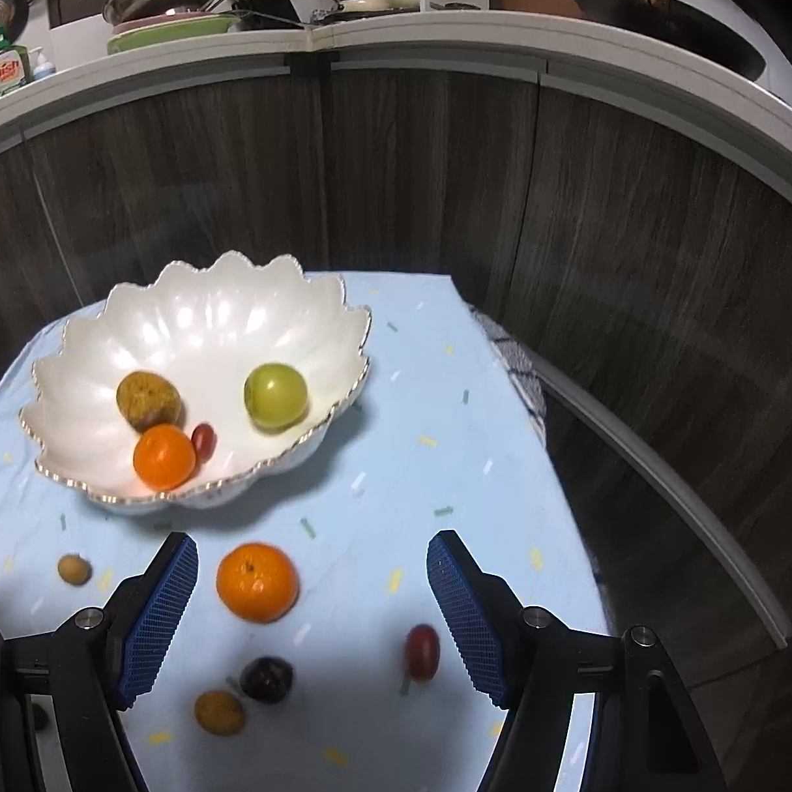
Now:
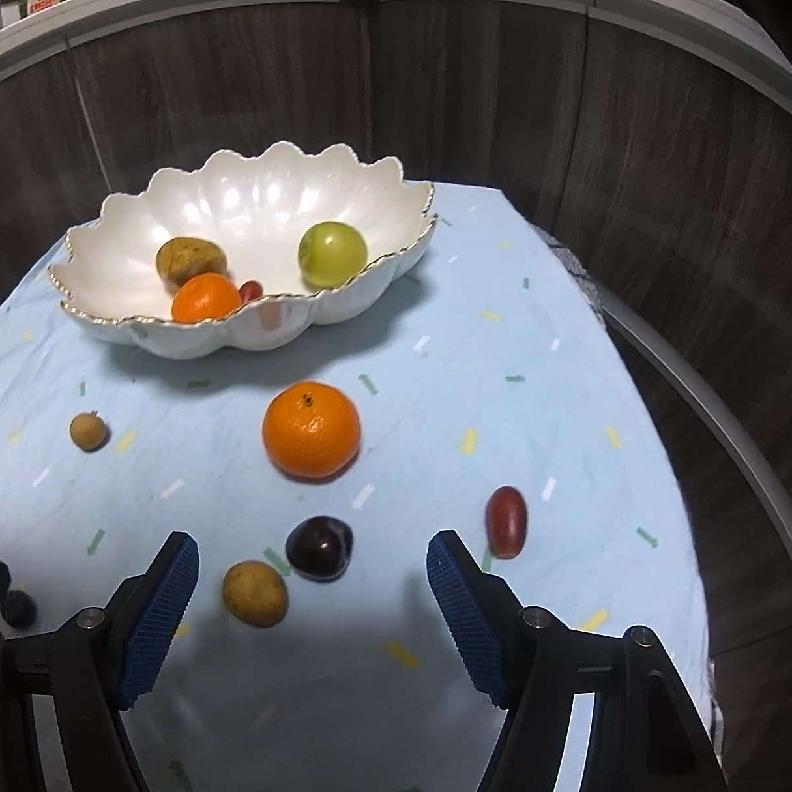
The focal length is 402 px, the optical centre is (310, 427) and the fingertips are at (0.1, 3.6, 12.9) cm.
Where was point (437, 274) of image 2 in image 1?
[379, 395]
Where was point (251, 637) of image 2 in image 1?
[218, 743]
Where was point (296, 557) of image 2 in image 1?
[248, 688]
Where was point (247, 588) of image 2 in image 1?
[212, 713]
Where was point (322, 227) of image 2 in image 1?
[264, 371]
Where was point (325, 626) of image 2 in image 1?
[275, 734]
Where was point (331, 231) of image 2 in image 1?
[272, 375]
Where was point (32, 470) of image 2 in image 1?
[28, 598]
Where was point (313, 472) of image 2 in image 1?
[259, 619]
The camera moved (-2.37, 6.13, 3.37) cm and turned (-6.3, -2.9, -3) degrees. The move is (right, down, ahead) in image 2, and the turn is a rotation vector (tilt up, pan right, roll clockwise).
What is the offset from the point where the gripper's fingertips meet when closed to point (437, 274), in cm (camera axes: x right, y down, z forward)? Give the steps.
In image 1: (379, 395)
Lens distortion: too large to triangulate
Depth by eye ~ 28.4 cm
Right of the camera ~ 9.9 cm
Down from the camera ~ -11.9 cm
From the fingertips = (right, down, depth) - fingertips = (9.9, -11.9, 28.4) - (0.1, 3.6, 12.9) = (9.8, -15.5, 15.5) cm
Between the fingers? no
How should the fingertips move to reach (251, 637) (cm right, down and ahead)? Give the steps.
In image 1: (218, 743)
Lens distortion: too large to triangulate
Depth by eye ~ 15.0 cm
Right of the camera ~ -2.4 cm
Down from the camera ~ 8.7 cm
From the fingertips = (right, down, depth) - fingertips = (-2.4, 8.7, 15.0) - (0.1, 3.6, 12.9) = (-2.5, 5.1, 2.1) cm
Between the fingers? no
